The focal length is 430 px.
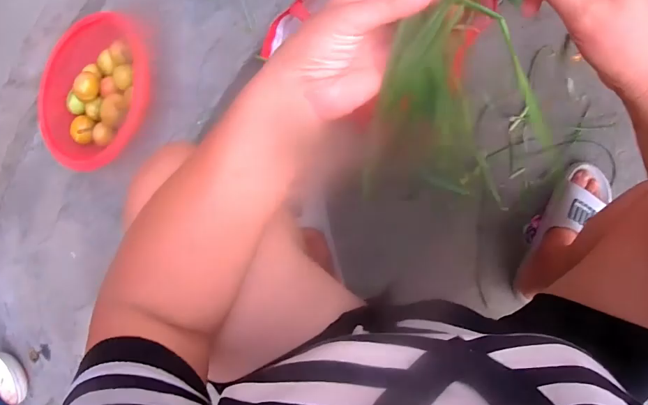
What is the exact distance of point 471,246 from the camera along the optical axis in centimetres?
80.6

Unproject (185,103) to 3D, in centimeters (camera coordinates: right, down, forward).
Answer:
(-23.7, -15.9, 68.3)

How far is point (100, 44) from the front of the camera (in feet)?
2.173

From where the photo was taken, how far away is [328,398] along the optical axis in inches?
9.35

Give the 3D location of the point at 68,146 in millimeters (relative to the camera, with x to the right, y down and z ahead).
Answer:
(-458, -84, 659)

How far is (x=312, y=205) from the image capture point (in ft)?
2.494

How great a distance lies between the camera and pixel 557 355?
23.1 centimetres

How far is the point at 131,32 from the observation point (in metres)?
0.621

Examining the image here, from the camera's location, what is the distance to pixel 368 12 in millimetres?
258

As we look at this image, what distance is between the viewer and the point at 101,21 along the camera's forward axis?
64.4 centimetres

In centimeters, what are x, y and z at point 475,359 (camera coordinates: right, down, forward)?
(9.2, 10.2, 24.8)

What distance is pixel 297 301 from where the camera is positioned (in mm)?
430
